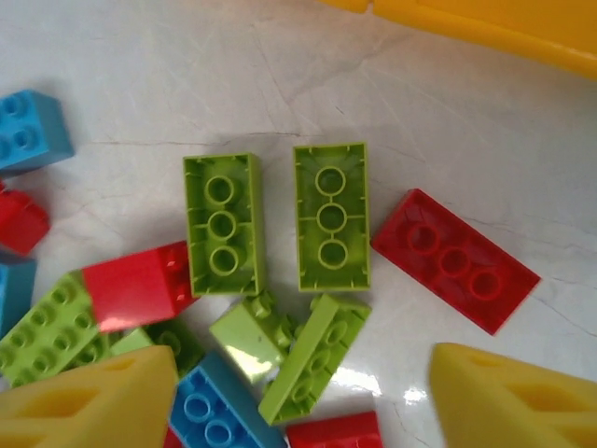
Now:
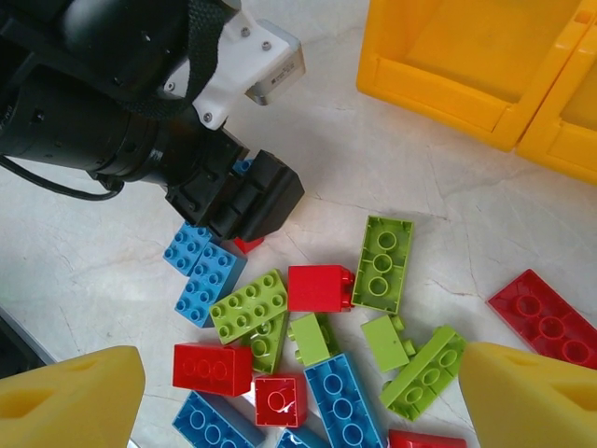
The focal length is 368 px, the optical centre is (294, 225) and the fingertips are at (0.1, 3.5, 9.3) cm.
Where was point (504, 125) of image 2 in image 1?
out of view
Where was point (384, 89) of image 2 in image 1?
out of view
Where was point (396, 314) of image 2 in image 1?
[257, 293]
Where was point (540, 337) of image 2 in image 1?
[441, 276]
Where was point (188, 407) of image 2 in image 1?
out of view
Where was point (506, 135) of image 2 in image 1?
out of view
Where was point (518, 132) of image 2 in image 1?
out of view
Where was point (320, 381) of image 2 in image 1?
[180, 408]
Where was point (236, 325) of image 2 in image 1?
[35, 370]
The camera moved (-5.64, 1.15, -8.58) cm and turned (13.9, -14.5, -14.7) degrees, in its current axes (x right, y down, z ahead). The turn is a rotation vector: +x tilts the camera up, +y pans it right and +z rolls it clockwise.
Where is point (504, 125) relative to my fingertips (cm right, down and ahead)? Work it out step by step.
Same point in image 1: out of view, so can't triangulate
Depth by eye ≈ 22.5 cm
Right of the camera ≈ 13.0 cm
Down from the camera ≈ -6.2 cm
Offset = (right, down, depth) - fingertips = (13.0, -6.2, 22.5) - (0.1, 3.5, 9.3) = (12.9, -9.7, 13.2) cm
Between the fingers? no
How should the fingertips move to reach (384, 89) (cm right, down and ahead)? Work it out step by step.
Same point in image 1: out of view, so can't triangulate
Depth by eye ≈ 26.5 cm
Right of the camera ≈ 6.6 cm
Down from the camera ≈ -9.9 cm
Offset = (right, down, depth) - fingertips = (6.6, -9.9, 26.5) - (0.1, 3.5, 9.3) = (6.5, -13.4, 17.2) cm
Between the fingers? no
